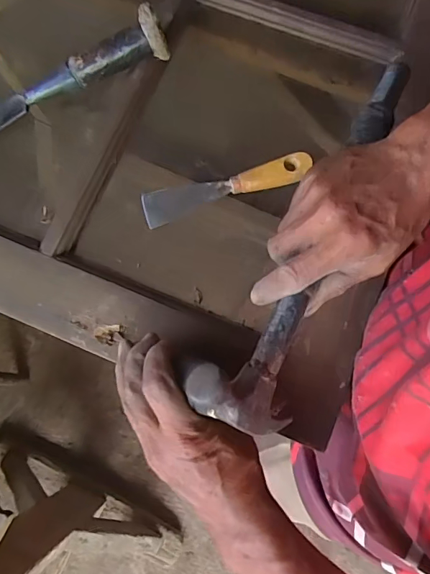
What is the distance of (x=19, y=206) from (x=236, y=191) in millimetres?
218

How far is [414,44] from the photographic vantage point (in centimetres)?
46.5

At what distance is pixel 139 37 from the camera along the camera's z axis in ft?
1.441

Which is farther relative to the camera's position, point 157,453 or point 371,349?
point 371,349

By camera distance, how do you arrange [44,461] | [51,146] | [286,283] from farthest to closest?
[44,461] > [51,146] > [286,283]

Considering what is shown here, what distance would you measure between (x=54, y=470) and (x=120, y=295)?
3.157ft

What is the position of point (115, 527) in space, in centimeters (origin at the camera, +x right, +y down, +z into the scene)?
(-22.8, 55.1, 102.3)

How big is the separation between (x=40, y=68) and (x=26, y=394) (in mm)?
830

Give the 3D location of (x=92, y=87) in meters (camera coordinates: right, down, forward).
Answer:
(-0.125, -0.204, 0.457)

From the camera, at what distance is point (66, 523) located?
92.5 centimetres

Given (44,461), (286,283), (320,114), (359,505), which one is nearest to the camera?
(286,283)

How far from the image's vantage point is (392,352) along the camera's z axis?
0.340 m

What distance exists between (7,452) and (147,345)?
3.452 feet

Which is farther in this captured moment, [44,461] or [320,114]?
[44,461]

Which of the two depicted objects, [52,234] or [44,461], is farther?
[44,461]

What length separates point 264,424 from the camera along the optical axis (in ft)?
1.016

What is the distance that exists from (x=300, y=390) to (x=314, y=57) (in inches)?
14.06

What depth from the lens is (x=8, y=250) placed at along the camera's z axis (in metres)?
0.427

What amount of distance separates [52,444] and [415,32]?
122.0cm

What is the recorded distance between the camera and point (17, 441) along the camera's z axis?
1.198m

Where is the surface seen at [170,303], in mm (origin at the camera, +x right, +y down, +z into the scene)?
(-42, 15, 419)

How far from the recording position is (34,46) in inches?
31.29

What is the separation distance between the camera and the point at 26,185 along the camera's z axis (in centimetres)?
45.3
